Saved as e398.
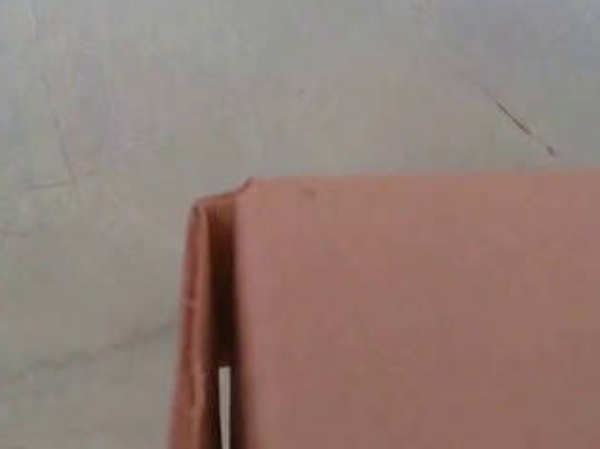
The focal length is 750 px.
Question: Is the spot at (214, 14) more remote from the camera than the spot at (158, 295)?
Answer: yes

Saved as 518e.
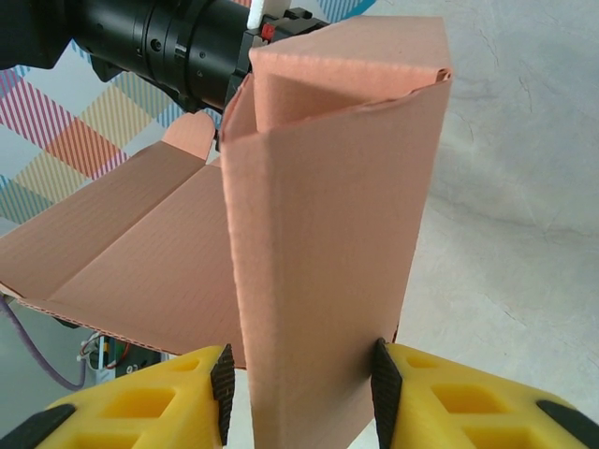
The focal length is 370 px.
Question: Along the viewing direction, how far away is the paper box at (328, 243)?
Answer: The estimated depth of the paper box at (328, 243) from the camera is 6.4 centimeters.

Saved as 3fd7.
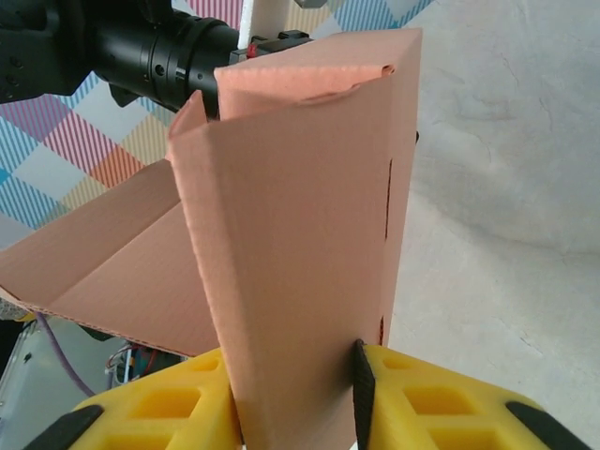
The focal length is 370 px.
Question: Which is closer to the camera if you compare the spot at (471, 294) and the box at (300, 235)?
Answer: Looking at the spot at (471, 294) and the box at (300, 235), what sits nearer the lens is the box at (300, 235).

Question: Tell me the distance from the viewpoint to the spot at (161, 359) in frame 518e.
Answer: The depth of the spot at (161, 359) in frame 518e is 44.6 centimeters.

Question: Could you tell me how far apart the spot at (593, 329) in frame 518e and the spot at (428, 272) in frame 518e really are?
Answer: The spot at (593, 329) in frame 518e and the spot at (428, 272) in frame 518e are 11.7 centimeters apart.

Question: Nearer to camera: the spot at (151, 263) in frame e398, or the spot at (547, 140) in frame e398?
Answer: Comparing the spot at (151, 263) in frame e398 with the spot at (547, 140) in frame e398, the nearer to the camera is the spot at (151, 263) in frame e398.

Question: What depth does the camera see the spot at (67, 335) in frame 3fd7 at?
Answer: The z-distance from the camera to the spot at (67, 335) in frame 3fd7 is 68.1 centimeters.

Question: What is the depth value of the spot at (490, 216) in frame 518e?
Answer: The spot at (490, 216) in frame 518e appears at a camera distance of 31.4 centimeters.

